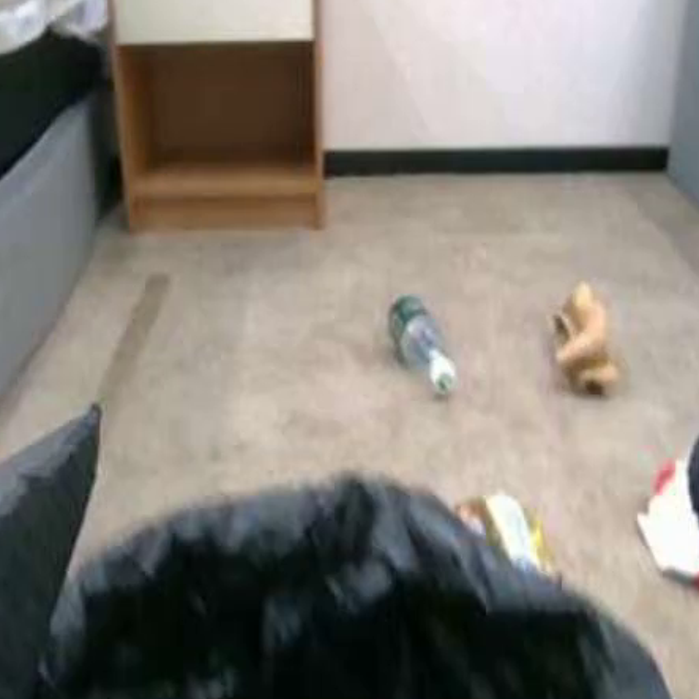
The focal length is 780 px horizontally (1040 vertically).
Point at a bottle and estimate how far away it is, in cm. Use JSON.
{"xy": [415, 333], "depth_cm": 109.9}
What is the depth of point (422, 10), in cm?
174.1
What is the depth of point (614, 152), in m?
1.873
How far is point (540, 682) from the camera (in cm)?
30.0
